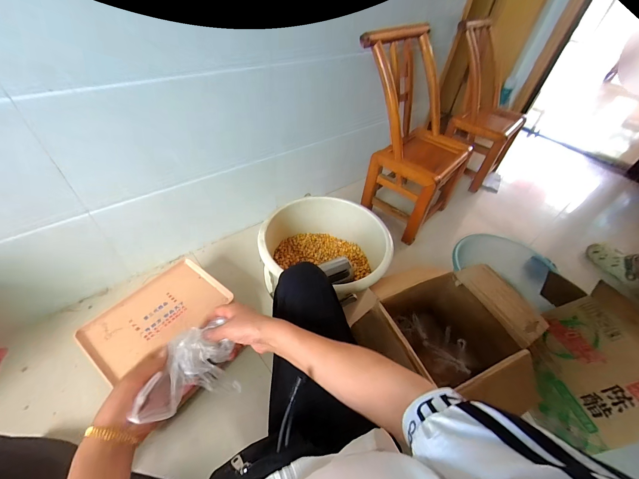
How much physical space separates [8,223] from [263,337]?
75.7cm

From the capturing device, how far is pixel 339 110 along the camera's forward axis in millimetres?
1124

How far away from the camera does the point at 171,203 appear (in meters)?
0.914

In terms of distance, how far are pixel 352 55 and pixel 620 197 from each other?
5.403 feet

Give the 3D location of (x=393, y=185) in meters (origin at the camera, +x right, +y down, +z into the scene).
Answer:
(0.286, -0.208, 1.085)

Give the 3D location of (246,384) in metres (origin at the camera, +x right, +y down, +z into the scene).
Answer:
(-0.196, 0.387, 0.750)

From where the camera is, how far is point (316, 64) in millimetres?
996

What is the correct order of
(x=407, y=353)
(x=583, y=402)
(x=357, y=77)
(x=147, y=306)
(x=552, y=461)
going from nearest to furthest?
1. (x=552, y=461)
2. (x=407, y=353)
3. (x=583, y=402)
4. (x=147, y=306)
5. (x=357, y=77)

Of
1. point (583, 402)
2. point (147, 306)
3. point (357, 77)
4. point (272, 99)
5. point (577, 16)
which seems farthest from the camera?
point (577, 16)

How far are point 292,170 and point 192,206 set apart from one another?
0.413 meters

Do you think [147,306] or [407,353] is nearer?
[407,353]

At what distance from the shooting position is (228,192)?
104.4 centimetres

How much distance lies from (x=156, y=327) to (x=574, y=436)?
98.7cm

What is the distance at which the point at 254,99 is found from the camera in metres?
0.931

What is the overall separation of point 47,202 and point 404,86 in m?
1.189

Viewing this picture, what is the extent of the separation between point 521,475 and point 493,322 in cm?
47.7

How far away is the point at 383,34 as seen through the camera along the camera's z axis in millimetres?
884

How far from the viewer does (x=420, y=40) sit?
1.073 meters

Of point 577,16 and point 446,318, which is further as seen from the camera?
point 577,16

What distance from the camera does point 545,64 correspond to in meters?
1.814

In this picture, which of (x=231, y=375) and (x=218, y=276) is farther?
(x=218, y=276)

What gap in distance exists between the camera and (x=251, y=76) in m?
0.887

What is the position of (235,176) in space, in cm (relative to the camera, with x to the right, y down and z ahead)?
(-30.4, -22.6, 101.5)
